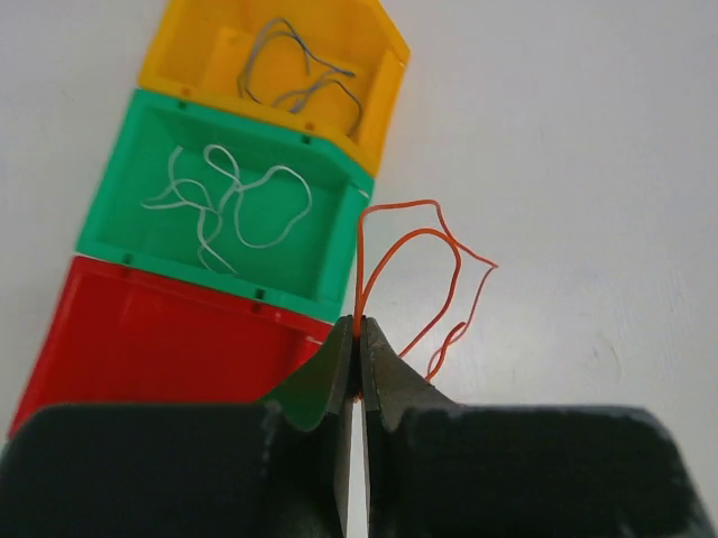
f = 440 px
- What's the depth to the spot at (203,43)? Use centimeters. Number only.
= 36.5
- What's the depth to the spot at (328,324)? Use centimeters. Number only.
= 33.1
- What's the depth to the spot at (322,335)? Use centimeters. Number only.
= 32.8
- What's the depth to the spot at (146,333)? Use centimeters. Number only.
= 34.6
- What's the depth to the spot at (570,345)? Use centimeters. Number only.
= 38.4
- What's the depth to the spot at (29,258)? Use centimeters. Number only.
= 35.5
